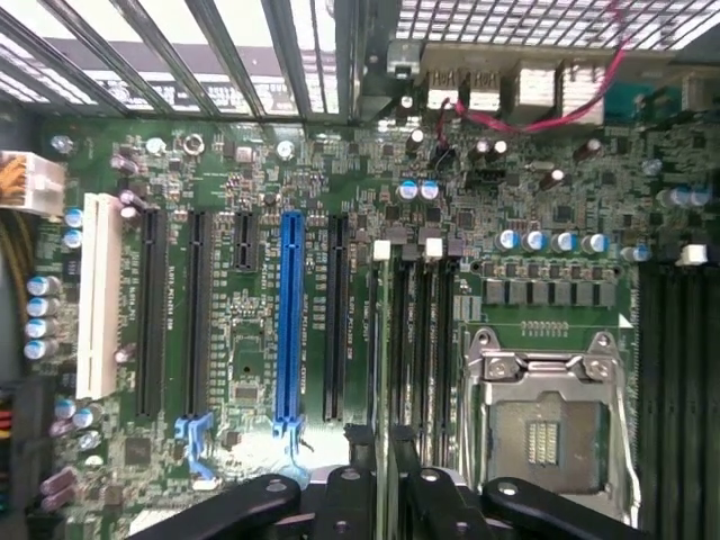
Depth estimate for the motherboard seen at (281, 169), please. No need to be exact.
Approximately 0.20 meters.
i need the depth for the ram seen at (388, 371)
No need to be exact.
Approximately 0.20 meters.
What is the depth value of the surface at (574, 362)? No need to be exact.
Approximately 0.20 meters.
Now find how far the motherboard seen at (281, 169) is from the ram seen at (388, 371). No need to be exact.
Approximately 0.10 meters.
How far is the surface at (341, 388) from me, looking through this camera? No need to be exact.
Approximately 0.20 meters.
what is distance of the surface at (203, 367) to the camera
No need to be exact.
Approximately 0.20 meters.
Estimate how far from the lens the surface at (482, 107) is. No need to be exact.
Approximately 0.19 meters.
